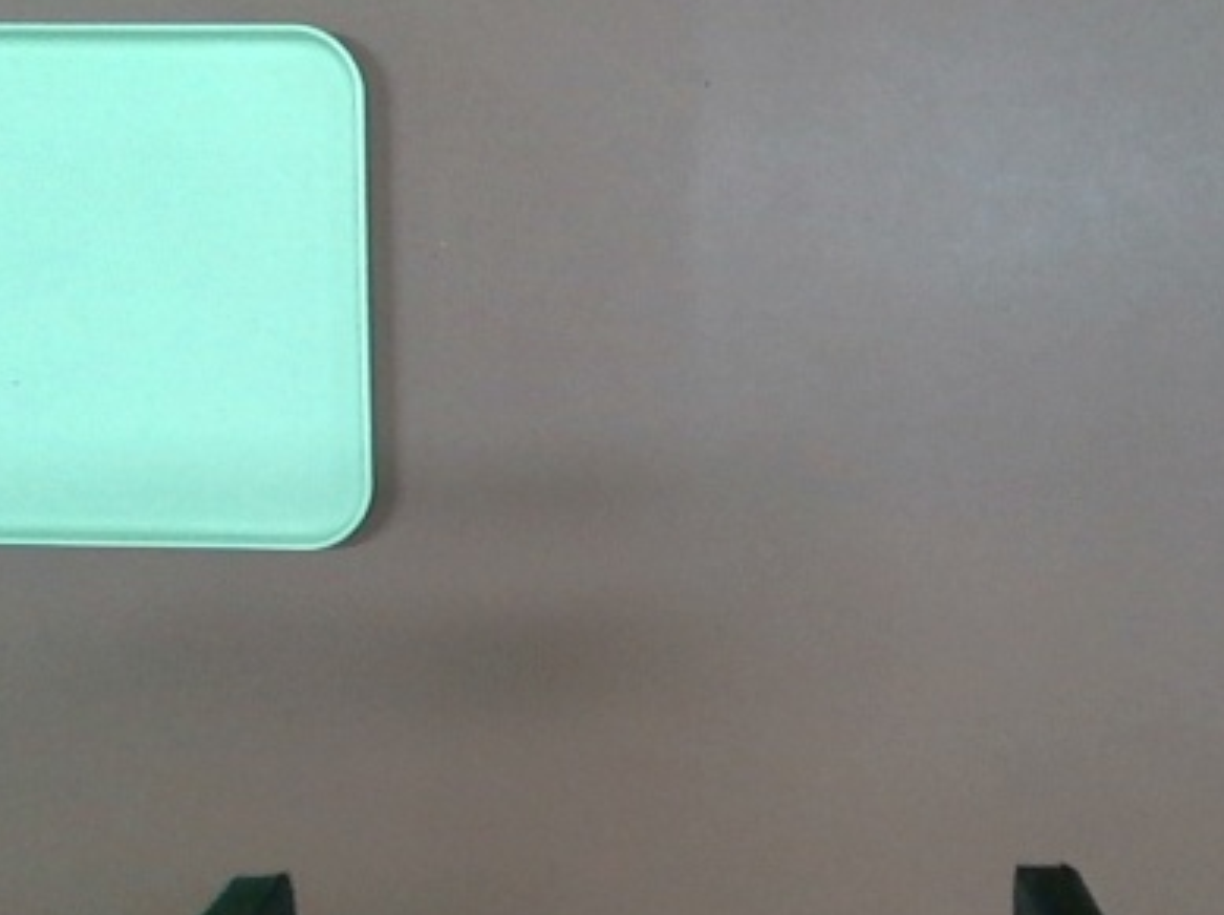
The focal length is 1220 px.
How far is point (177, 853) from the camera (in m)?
0.66
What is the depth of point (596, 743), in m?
0.64
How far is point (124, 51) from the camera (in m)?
0.61
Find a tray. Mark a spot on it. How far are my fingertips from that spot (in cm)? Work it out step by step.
Where the fingertips would meet: pixel (657, 888), depth ≈ 16.4 cm
Tray: pixel (48, 265), depth ≈ 62.4 cm
Ahead = object depth − fingertip depth = 62.4 − 16.4 = 46.0 cm
Right of the fingertips ≈ -34.5 cm
Down from the fingertips ≈ -15.3 cm
Straight-line distance = √(ahead² + right² + down²) = √(46.0² + (-34.5)² + (-15.3)²) = 59.5 cm
